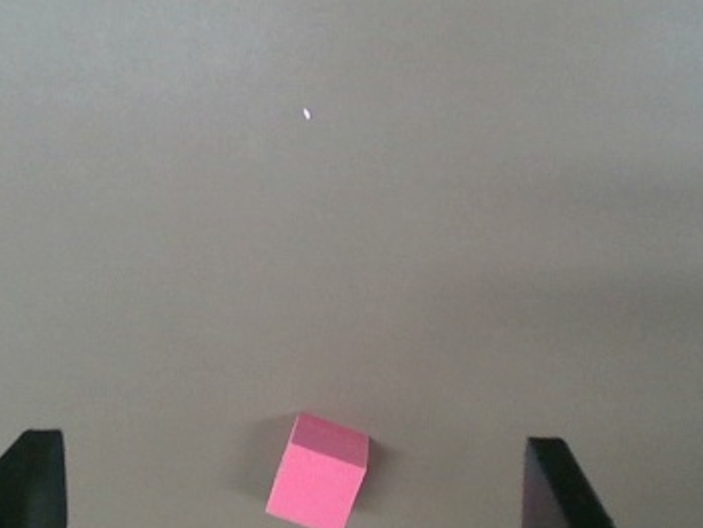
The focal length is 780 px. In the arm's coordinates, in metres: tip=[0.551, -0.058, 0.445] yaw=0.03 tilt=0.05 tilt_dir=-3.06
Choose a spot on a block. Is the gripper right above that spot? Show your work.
Block: at (327, 456)
Where the gripper would land: (361, 208)
Error right in the picture ≈ -0.027 m
Error up in the picture ≈ -0.180 m
Picture right, in the arm's axes = (cos(yaw), sin(yaw)) = (cos(0.03), sin(0.03)) = (1.000, 0.030)
Picture up, in the arm's axes = (-sin(yaw), cos(yaw)) = (-0.030, 1.000)
Move = error right * picture right + error up * picture up = -0.027 * (1.000, 0.030) + (-0.180) * (-0.030, 1.000) = (-0.022, -0.181) m
New position = tip + move = (0.551, -0.058) + (-0.022, -0.181) = (0.529, -0.239) m
Length of the move = sqrt((-0.022)^2 + (-0.181)^2) = 0.182 m
Lined up (within 0.02 m)? 0.182 >= 0.02, so no
